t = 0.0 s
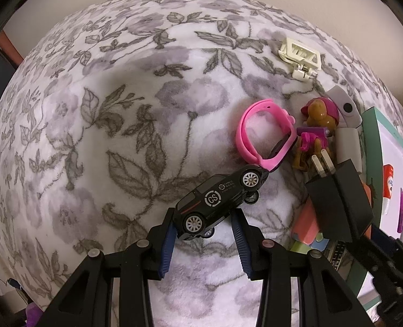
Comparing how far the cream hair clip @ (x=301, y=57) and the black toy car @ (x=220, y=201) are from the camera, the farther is the cream hair clip.
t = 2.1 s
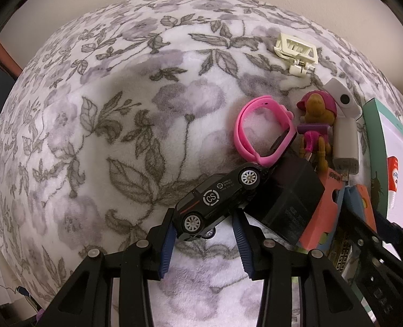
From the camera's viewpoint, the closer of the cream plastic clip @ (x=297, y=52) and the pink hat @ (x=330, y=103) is the pink hat.
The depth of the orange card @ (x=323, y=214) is 3.9 inches.
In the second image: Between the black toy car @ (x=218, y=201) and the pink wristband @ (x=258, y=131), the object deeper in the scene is the pink wristband.
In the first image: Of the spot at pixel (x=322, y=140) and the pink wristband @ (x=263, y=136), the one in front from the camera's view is the spot at pixel (x=322, y=140).
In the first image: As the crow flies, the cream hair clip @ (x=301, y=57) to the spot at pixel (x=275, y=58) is 1.3 inches.
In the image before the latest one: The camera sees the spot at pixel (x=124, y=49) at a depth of 6.4 inches.
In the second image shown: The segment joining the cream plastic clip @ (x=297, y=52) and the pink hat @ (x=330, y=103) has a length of 3.1 inches.
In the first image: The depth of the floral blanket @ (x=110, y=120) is 5.4 inches.
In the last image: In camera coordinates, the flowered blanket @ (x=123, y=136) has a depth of 5.4 inches.
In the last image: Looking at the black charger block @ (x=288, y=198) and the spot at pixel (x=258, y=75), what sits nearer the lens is the black charger block @ (x=288, y=198).
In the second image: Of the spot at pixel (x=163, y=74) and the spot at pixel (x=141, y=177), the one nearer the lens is the spot at pixel (x=141, y=177).
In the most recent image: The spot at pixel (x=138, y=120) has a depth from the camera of 5.5 inches.
